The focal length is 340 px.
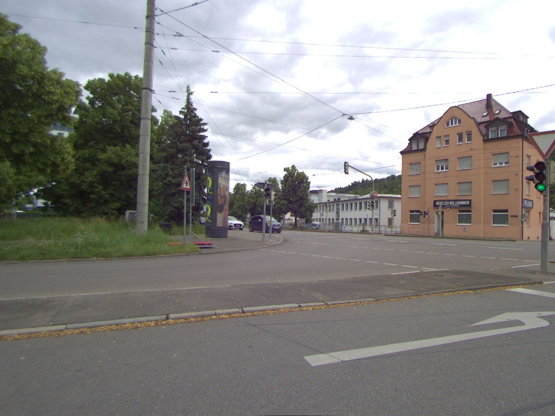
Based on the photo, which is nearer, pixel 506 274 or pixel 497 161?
pixel 506 274

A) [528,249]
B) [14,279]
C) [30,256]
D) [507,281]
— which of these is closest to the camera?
[507,281]

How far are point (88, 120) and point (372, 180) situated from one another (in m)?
26.7

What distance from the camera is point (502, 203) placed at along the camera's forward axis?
3962 centimetres

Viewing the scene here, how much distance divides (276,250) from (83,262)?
7049mm

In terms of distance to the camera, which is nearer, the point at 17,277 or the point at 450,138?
the point at 17,277

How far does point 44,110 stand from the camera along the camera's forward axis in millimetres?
15278

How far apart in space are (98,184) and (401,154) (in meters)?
39.7

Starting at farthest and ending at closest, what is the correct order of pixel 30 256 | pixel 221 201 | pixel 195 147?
pixel 195 147 > pixel 221 201 > pixel 30 256

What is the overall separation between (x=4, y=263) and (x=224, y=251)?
278 inches

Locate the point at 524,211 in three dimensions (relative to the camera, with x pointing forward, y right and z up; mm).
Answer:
(41231, 31053, -484)

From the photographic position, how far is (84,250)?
12.9m

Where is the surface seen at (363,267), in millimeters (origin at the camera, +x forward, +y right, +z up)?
(9601, 2458, -1617)

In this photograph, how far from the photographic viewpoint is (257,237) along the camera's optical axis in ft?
69.6

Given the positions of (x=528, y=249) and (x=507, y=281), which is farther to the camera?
(x=528, y=249)

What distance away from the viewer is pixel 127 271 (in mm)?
9078

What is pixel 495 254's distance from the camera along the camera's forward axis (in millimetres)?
12344

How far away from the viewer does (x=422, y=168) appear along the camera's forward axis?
47.6 meters

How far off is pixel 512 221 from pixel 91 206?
4504 centimetres

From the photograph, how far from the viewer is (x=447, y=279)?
7342mm

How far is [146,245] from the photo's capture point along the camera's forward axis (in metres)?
13.9

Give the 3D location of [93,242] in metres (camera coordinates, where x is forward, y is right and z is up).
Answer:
(14.00, -7.30, -1.31)

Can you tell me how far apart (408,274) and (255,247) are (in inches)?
355
